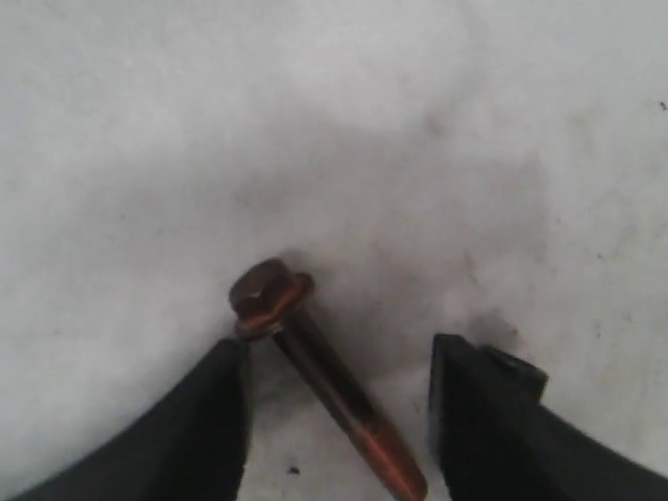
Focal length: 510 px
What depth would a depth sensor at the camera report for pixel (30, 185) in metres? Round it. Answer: It's roughly 0.11 meters from the lens.
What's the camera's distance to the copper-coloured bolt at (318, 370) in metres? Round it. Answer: The camera is 0.12 meters from the copper-coloured bolt at (318, 370).
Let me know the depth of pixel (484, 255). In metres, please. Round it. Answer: Close to 0.14 meters.
